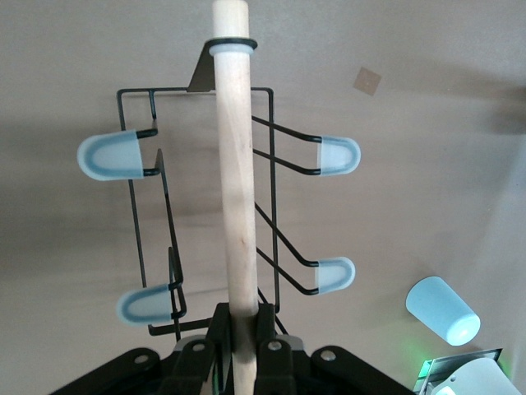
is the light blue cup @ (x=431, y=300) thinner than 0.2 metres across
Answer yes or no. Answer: Yes
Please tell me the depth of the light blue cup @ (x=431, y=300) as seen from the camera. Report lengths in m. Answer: 0.475 metres
